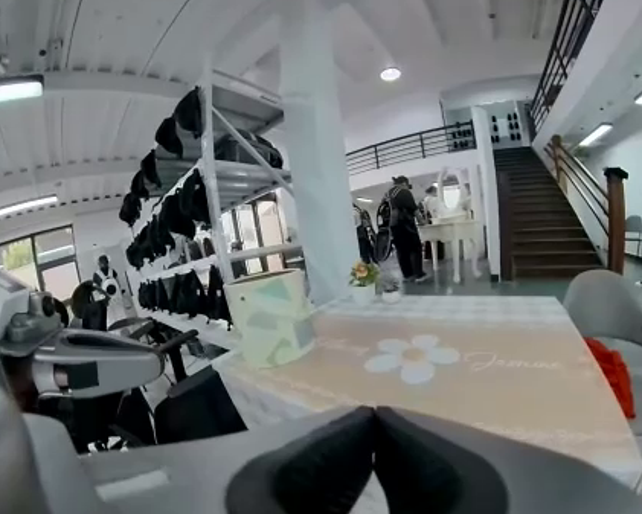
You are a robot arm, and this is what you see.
Looking through the camera, the spot at (288, 189) is about 4.3 ft away.
The depth of the spot at (261, 153) is 4.0 ft.
The distance of the spot at (310, 209) from the spot at (488, 394) is about 3.7 ft.
Measured from the camera, the spot at (488, 394) is 0.7 ft away.
The spot at (310, 209) lies at roughly 4.0 ft from the camera.
Between the spot at (581, 238) and the spot at (345, 302), the lens is nearest to the spot at (345, 302).
